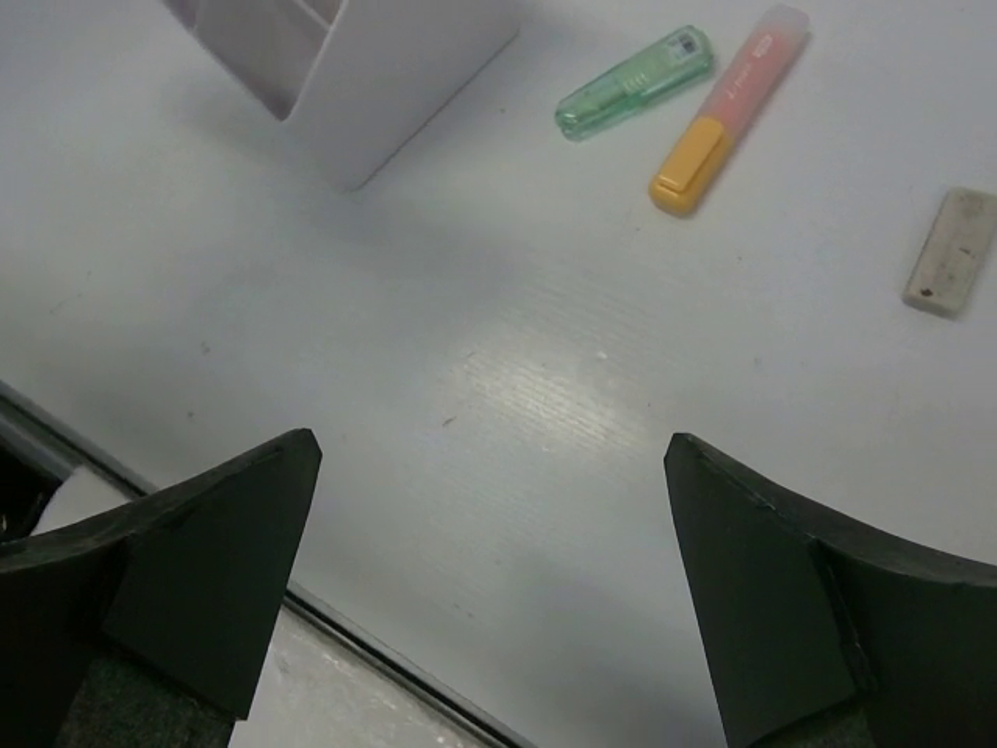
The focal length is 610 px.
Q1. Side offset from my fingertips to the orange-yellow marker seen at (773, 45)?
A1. Right: 13.6 centimetres

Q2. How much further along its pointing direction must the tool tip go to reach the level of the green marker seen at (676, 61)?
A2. Around 24.3 centimetres

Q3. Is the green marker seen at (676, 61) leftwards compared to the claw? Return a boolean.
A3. False

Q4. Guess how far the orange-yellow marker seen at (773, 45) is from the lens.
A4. Around 30.5 centimetres

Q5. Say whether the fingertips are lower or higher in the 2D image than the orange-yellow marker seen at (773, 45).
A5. Lower

